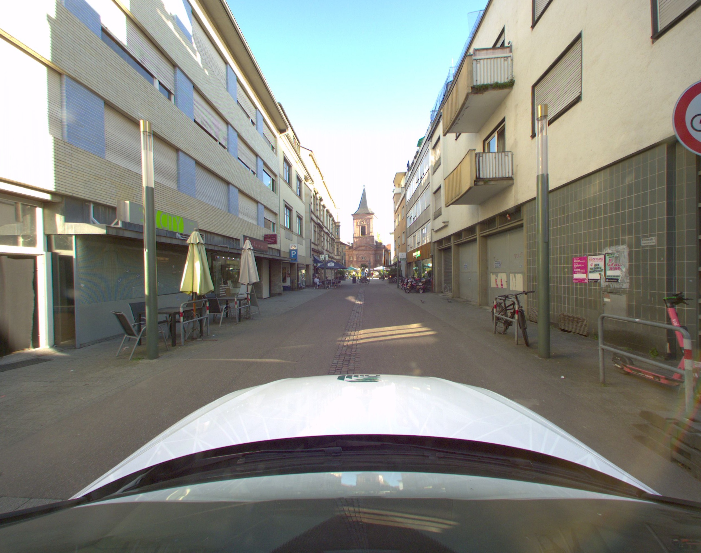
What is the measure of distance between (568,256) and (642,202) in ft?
6.43

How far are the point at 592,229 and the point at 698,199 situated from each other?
1.64m

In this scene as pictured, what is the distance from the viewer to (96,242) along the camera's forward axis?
606 centimetres

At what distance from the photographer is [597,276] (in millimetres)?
5686

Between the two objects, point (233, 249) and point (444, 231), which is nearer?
point (233, 249)

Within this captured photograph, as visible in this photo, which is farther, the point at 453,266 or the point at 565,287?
the point at 453,266

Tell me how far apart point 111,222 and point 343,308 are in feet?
27.5

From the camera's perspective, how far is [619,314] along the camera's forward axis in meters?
3.28

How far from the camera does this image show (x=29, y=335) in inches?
216

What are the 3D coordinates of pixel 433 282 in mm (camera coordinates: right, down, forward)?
(5767, 567, 19438)

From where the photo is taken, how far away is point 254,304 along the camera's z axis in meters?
10.2

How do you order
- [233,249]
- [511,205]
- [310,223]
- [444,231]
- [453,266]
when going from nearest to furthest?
[511,205] < [233,249] < [453,266] < [444,231] < [310,223]

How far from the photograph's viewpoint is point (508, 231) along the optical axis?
9981mm

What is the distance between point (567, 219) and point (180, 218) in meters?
10.6

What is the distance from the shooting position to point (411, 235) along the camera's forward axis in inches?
1107

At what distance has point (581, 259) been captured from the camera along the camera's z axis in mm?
6097

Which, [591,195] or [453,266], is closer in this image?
[591,195]

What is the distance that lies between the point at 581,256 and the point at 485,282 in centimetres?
569

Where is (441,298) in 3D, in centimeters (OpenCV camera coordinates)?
(498, 137, 1515)

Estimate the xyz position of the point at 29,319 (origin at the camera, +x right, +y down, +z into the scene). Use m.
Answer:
(-6.77, 0.90, 5.44)

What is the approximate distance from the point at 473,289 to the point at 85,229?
14315 millimetres

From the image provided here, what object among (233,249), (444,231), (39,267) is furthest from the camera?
(444,231)

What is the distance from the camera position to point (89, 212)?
6035 millimetres
